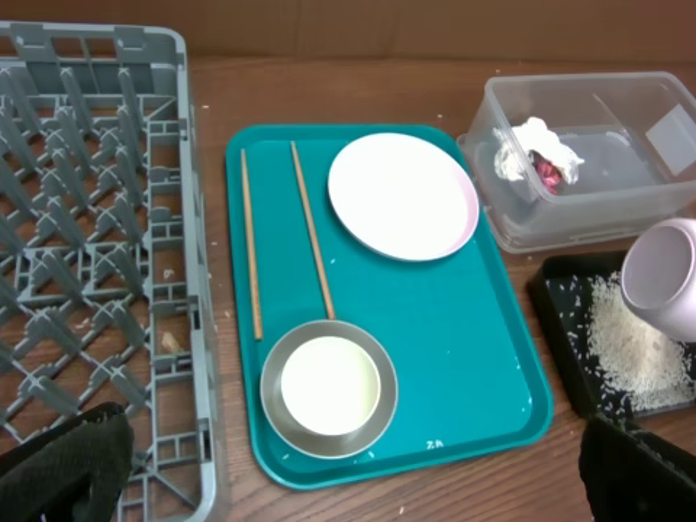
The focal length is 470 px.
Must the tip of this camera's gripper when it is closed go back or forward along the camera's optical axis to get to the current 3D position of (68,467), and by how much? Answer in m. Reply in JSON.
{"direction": "back", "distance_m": 0.019}

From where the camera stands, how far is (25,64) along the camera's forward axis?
0.502m

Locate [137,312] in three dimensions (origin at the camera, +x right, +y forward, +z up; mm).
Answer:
(-201, 452, -49)

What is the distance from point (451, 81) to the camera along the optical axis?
0.712 m

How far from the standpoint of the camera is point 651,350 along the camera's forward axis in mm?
538

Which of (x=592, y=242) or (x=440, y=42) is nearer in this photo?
(x=592, y=242)

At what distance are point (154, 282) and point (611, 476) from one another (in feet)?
1.486

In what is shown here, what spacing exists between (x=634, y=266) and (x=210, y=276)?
417mm

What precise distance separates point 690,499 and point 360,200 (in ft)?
1.669

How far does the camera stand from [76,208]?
1.585 ft

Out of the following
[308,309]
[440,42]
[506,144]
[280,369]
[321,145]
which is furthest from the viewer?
[440,42]

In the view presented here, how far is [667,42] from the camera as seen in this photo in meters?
0.811

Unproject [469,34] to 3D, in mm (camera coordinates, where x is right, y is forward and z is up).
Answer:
(184, 707, 344)

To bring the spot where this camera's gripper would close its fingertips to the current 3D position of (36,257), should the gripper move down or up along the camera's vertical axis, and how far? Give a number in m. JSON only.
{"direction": "up", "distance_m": 0.037}

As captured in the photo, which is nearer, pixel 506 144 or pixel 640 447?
pixel 640 447

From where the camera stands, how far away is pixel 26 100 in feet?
1.654

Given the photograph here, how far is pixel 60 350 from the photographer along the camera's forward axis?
1.383ft

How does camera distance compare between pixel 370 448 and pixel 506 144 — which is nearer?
pixel 370 448

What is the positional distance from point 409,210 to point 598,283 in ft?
0.822

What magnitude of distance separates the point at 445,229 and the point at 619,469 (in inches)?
19.33

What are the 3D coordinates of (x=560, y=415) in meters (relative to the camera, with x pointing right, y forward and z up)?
(0.222, 0.484, -0.161)

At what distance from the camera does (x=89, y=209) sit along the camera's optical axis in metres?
0.486

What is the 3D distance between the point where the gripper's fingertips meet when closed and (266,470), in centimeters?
34.1

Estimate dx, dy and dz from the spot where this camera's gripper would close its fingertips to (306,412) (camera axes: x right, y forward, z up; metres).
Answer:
(-0.036, 0.308, -0.095)

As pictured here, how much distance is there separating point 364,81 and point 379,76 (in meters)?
0.028

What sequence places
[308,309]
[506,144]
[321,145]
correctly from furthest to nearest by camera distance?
[321,145] > [506,144] > [308,309]

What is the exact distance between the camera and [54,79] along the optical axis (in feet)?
1.719
